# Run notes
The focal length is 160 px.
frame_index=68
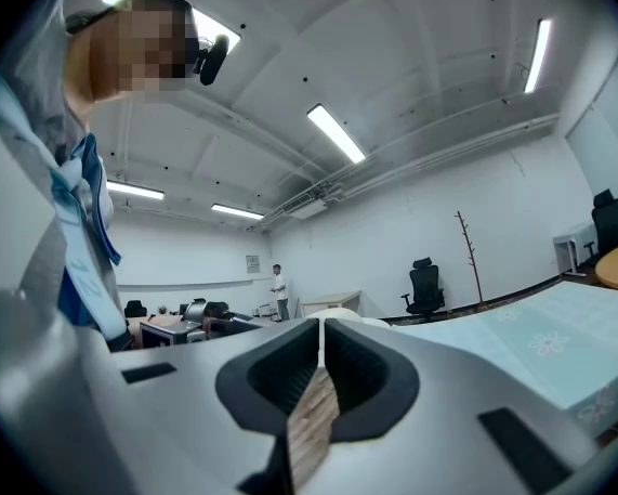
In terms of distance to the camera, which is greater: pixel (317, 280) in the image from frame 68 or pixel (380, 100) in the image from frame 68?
pixel (317, 280) in the image from frame 68
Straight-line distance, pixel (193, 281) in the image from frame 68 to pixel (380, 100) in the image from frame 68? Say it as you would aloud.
four hundred ninety-nine centimetres
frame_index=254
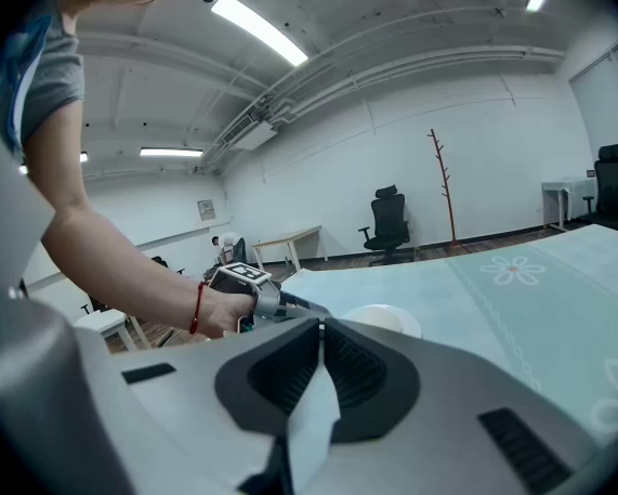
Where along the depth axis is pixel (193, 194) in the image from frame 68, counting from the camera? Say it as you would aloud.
two hundred ninety-nine centimetres
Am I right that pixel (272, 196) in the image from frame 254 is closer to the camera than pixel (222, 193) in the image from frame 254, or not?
yes
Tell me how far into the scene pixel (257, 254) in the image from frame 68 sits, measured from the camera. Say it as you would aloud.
four hundred seventy-one centimetres
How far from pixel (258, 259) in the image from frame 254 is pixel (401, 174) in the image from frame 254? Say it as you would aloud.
two hundred seventy centimetres
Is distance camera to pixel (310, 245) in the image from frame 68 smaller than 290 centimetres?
no
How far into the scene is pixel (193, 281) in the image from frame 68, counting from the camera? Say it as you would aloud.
three hundred thirty-two centimetres
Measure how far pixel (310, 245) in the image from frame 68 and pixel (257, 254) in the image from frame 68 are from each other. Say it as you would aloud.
one hundred sixty-nine centimetres
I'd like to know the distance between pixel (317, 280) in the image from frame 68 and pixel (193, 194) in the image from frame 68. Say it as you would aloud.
three hundred forty centimetres
